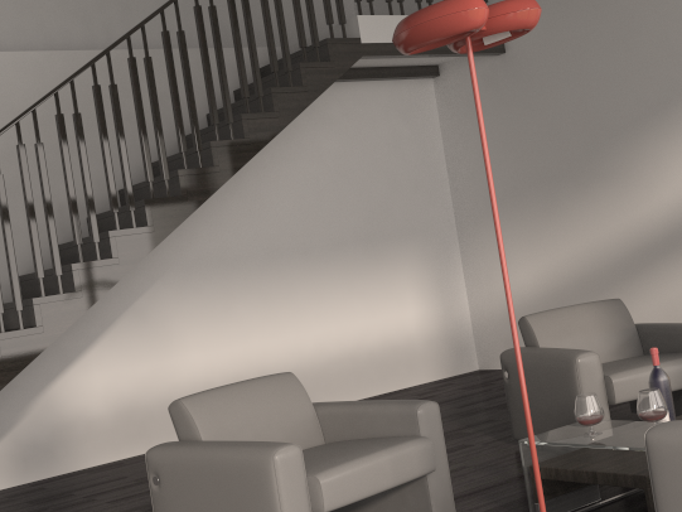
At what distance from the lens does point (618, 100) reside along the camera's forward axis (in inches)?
331

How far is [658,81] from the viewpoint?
8075mm

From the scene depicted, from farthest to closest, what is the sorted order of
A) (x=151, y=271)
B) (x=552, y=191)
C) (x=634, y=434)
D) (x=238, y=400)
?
(x=552, y=191) > (x=151, y=271) > (x=238, y=400) > (x=634, y=434)

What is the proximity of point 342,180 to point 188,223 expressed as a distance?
4.93 feet

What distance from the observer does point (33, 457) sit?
25.6 ft

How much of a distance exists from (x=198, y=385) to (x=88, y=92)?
2.34m

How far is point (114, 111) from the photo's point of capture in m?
7.32

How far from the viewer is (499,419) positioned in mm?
7226

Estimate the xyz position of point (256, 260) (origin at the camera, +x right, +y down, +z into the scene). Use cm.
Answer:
(-67, 3, 894)

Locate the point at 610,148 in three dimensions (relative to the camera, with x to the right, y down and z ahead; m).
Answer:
(2.08, -0.83, 8.52)

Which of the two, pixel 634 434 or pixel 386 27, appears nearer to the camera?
pixel 634 434

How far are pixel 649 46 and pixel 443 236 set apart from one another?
273 centimetres

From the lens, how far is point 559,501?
4.57 m

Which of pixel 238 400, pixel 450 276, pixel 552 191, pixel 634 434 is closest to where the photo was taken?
pixel 634 434

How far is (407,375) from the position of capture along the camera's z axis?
9678 millimetres

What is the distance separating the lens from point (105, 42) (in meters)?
9.46

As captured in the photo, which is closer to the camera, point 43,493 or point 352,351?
point 43,493

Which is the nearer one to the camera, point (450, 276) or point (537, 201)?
point (537, 201)

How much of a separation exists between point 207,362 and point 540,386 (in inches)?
136

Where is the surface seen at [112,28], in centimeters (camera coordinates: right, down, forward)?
(-194, -193, 951)

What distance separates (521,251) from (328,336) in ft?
5.89

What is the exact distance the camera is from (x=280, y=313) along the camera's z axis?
9.01m

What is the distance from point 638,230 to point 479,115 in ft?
18.9
